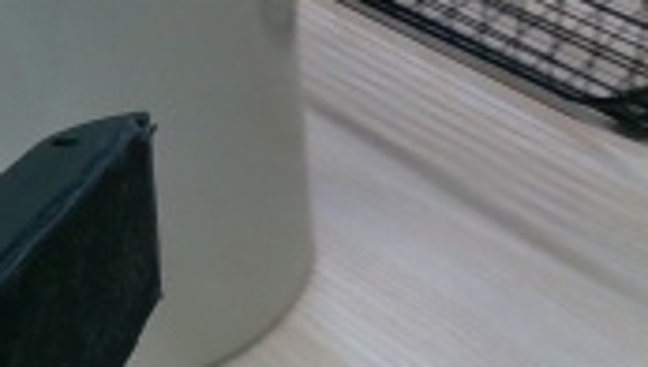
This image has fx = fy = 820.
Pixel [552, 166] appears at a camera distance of 23.9 centimeters.
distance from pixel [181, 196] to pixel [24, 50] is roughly 4.3 centimeters
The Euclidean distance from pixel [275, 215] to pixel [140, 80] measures 5.5 centimeters.
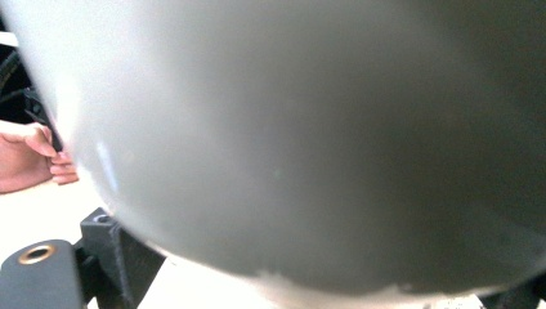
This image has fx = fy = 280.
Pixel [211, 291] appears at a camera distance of 23.9 centimeters.
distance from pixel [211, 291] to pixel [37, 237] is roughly 19.6 centimeters
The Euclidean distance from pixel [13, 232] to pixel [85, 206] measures 6.5 centimeters.
